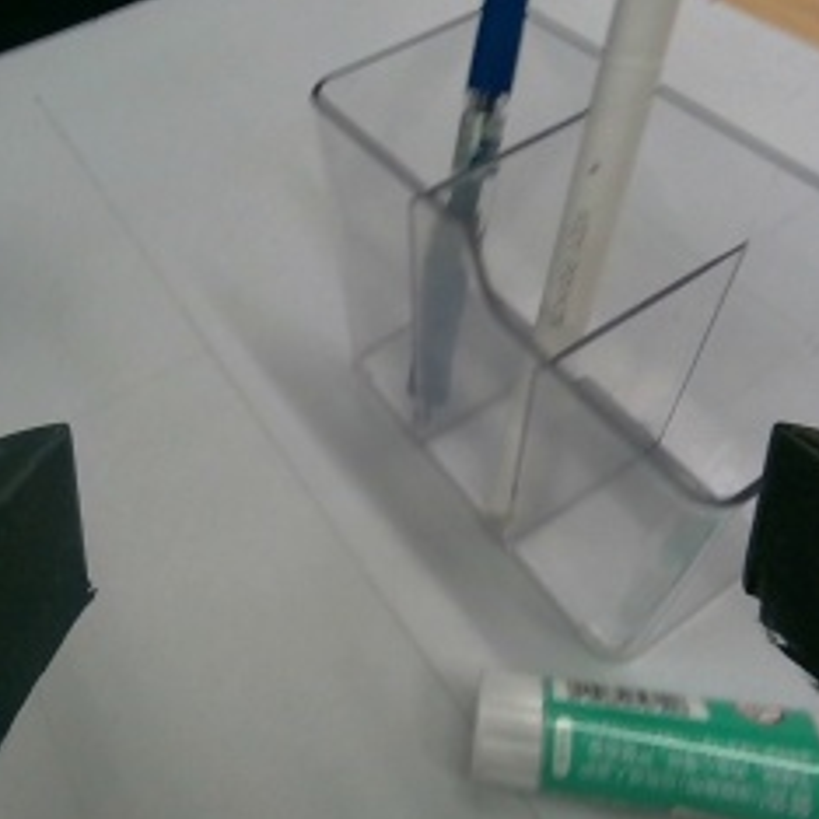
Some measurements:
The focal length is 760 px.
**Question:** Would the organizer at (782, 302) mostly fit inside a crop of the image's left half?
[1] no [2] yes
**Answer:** 1

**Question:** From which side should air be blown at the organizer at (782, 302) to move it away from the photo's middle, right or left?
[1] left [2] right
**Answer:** 1

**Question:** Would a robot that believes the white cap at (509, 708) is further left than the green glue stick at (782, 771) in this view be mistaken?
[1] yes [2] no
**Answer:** 2

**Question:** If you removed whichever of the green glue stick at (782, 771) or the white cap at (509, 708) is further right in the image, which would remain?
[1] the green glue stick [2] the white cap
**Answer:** 2

